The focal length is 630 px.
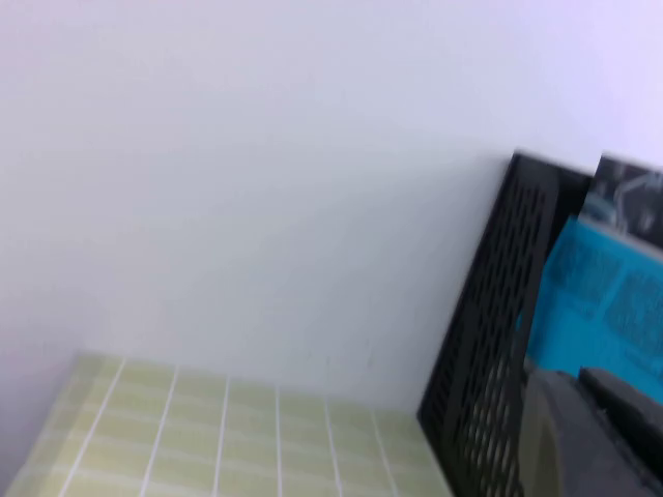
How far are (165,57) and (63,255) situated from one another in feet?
0.631

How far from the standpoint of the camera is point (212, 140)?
0.541m

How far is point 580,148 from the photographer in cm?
59.0

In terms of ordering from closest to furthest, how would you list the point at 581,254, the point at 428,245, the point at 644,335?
1. the point at 644,335
2. the point at 581,254
3. the point at 428,245

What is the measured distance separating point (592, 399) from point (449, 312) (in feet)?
1.740

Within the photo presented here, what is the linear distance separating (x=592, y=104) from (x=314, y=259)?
290 millimetres

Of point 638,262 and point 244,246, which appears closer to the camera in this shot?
point 638,262

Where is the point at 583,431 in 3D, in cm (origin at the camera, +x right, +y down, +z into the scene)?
(3.5, 2.4, 8.8)

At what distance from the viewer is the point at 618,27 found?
561 mm

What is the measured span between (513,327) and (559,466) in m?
0.440

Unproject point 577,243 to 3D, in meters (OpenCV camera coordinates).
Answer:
(0.189, -0.009, 0.491)

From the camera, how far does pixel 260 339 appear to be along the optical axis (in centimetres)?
60.3

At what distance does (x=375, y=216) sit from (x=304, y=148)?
0.092 meters

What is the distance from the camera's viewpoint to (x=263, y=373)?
0.614 metres

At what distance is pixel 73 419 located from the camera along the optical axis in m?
0.491

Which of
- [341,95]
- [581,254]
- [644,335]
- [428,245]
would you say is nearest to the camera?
[644,335]

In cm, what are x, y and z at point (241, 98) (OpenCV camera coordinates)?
(-7.7, -13.2, 53.4)

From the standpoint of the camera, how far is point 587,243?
478mm

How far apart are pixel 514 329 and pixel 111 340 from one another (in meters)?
0.357

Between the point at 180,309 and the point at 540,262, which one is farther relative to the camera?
the point at 180,309

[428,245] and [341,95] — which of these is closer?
[341,95]

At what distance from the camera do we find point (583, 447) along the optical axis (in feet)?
0.274

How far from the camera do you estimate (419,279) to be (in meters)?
0.607
